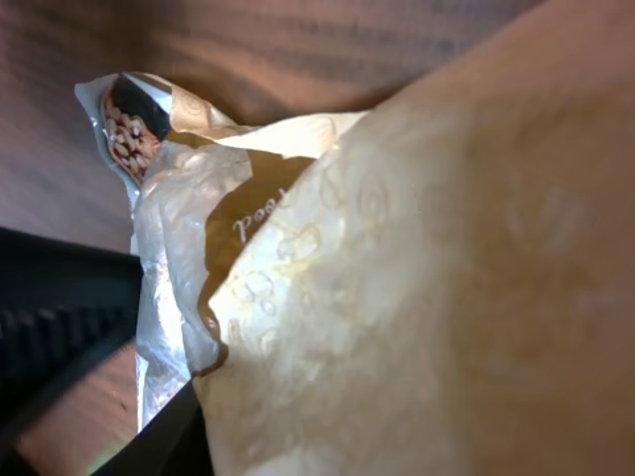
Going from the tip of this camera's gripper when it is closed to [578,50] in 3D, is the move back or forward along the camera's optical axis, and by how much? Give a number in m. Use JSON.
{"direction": "back", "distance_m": 0.017}

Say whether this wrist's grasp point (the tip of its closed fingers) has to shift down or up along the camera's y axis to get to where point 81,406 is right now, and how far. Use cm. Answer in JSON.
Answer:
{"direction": "down", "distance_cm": 6.6}

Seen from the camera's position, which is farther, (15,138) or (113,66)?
(15,138)

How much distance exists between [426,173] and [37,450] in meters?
0.378

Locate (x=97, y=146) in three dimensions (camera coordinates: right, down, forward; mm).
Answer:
(-81, -34, 156)

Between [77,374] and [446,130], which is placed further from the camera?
[77,374]

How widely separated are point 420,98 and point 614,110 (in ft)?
0.119

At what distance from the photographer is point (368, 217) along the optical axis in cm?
8.9

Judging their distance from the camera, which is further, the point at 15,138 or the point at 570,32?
the point at 15,138

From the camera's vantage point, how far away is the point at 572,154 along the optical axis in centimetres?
8.3

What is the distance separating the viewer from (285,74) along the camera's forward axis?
10.9 centimetres

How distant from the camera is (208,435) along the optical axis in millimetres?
67

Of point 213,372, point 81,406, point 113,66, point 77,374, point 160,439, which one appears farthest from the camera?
point 81,406

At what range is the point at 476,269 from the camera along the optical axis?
0.283ft

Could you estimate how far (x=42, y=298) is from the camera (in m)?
0.105

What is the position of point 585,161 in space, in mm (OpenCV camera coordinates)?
(52, -15, 82)

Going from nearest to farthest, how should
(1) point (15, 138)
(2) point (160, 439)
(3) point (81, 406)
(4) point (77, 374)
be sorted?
(2) point (160, 439)
(4) point (77, 374)
(1) point (15, 138)
(3) point (81, 406)

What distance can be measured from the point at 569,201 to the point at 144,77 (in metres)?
0.119

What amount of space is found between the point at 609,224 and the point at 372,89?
0.056m

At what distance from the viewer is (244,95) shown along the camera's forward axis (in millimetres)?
117

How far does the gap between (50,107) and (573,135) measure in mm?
176

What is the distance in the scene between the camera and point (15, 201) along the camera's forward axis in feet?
0.674

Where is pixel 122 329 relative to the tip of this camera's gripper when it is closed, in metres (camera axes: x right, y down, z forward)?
(-0.057, -0.007, 0.031)

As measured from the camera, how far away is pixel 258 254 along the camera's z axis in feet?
0.291

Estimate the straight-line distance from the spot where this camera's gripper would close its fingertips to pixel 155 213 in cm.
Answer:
5.6

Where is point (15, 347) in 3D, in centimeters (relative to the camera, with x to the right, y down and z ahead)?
(-7.3, 2.6, 10.2)

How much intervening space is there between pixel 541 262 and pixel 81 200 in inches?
6.67
